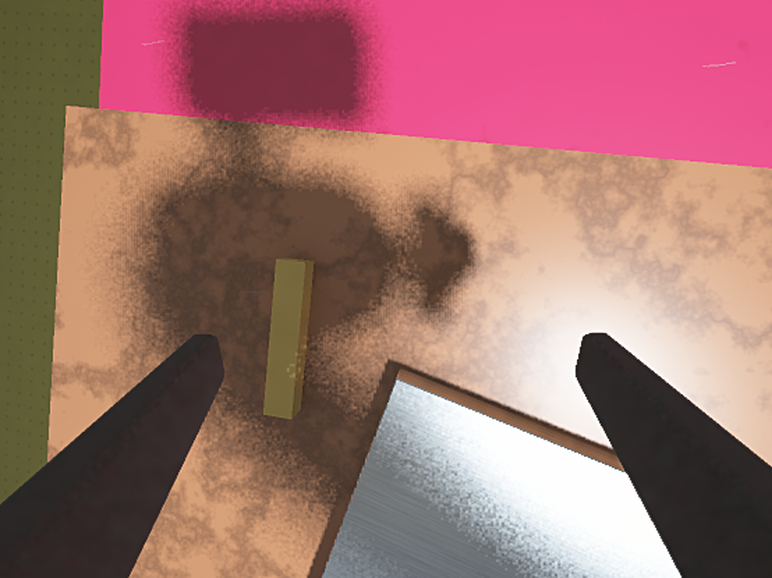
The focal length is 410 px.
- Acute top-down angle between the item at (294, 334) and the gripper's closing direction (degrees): 84
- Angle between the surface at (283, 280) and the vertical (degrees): 90
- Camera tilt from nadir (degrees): 11
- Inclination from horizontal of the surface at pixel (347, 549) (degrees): 0
